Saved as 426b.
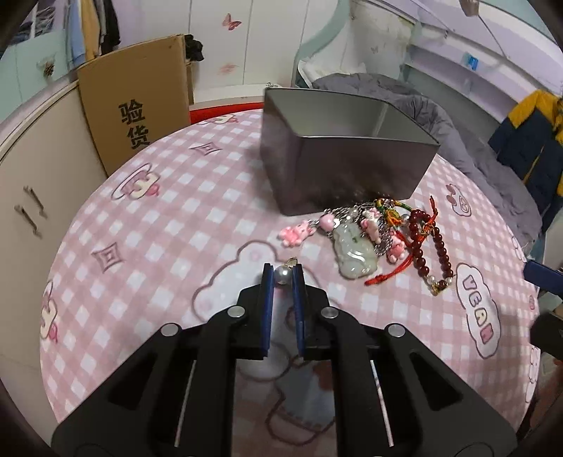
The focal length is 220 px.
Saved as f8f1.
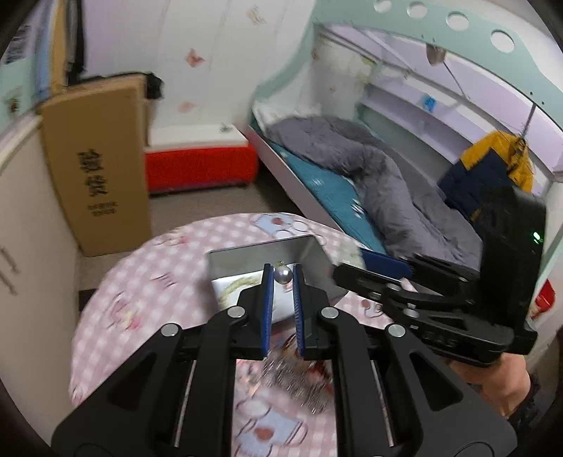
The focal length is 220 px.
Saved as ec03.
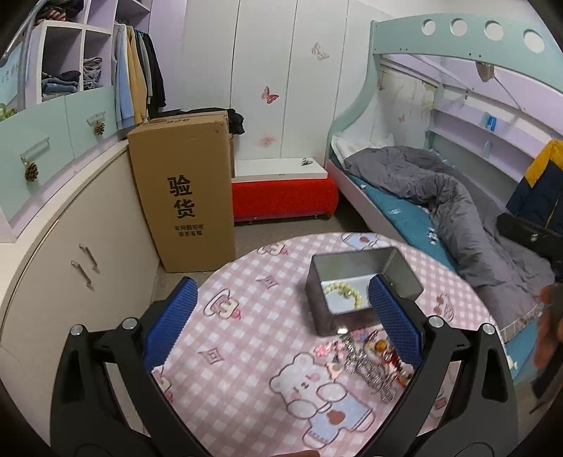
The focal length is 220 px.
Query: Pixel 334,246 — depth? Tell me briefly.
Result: Measured from the camera, pixel 334,246 is 39.2 cm away.
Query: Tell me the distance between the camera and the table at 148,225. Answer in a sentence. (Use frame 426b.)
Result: Seen from the camera, the table at 148,225 lies at a depth of 14.0 cm.
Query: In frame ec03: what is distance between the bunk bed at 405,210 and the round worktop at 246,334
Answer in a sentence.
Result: The actual distance between the bunk bed at 405,210 and the round worktop at 246,334 is close to 109.1 cm.
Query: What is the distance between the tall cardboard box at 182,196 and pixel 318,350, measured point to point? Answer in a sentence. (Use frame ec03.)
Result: The tall cardboard box at 182,196 and pixel 318,350 sit about 86.0 cm from each other.
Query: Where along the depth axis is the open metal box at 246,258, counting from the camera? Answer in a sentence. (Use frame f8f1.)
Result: The depth at the open metal box at 246,258 is 25.7 cm.
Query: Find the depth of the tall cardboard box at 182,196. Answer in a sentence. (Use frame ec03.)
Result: The tall cardboard box at 182,196 appears at a camera distance of 88.9 cm.
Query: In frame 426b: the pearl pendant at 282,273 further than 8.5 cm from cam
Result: Yes.
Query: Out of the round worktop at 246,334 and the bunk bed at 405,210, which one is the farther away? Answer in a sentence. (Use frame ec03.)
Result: Depth comparison of the round worktop at 246,334 and the bunk bed at 405,210: the farther is the bunk bed.
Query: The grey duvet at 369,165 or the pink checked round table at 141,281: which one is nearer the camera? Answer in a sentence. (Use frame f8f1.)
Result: Comparing the grey duvet at 369,165 and the pink checked round table at 141,281, the smaller distance from the camera belongs to the pink checked round table.
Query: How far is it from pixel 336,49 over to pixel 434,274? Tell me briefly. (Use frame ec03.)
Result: The estimated distance from pixel 434,274 to pixel 336,49 is 159.0 cm.
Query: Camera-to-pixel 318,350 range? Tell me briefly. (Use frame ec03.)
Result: Pixel 318,350 lies at roughly 23.1 cm from the camera.
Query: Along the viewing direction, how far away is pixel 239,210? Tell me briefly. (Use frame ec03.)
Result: Looking through the camera, pixel 239,210 is about 139.9 cm away.
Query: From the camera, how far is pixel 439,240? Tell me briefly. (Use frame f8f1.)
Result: Measured from the camera, pixel 439,240 is 82.7 cm away.
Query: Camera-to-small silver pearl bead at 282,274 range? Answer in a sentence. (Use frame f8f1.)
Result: Relative to the camera, the small silver pearl bead at 282,274 sits at a depth of 12.0 cm.
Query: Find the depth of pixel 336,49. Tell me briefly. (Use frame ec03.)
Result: In camera coordinates, pixel 336,49 has a depth of 119.5 cm.
